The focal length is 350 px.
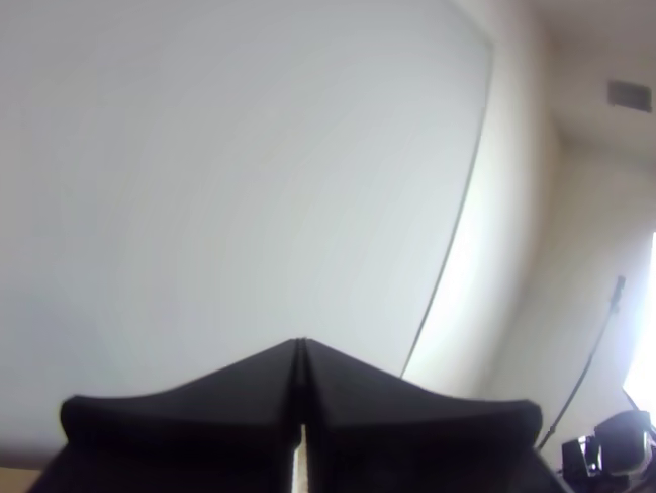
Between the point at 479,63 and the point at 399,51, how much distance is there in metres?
0.404

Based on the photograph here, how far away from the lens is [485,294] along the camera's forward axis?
4.530 ft

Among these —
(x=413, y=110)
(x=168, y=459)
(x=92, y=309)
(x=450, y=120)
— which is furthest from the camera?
(x=450, y=120)

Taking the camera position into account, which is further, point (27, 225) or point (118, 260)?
point (118, 260)

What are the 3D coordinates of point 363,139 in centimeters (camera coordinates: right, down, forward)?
(8.0, -23.6, 74.4)

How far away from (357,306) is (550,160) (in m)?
1.425

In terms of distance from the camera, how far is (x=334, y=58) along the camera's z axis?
64.0 cm

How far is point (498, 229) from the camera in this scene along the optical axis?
4.229 ft

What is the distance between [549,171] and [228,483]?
1.982 m

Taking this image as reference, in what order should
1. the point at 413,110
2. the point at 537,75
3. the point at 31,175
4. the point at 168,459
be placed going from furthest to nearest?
the point at 537,75
the point at 413,110
the point at 31,175
the point at 168,459

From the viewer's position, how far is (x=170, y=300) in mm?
573

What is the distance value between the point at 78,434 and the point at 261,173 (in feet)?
2.013

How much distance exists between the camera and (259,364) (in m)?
0.072

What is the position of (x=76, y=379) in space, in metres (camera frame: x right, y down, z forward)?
(-0.457, 0.242, 0.482)

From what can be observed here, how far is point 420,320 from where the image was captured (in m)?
1.100

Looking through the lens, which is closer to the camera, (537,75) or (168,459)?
(168,459)

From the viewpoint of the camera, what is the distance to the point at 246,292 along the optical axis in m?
0.670

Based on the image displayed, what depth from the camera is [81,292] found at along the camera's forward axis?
18.36 inches

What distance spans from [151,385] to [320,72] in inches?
27.82

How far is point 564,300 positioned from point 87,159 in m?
2.014

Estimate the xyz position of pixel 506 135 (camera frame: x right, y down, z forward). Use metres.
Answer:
(0.686, -0.423, 1.156)

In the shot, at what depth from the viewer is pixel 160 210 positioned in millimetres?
523

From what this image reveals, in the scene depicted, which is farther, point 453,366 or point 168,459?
point 453,366
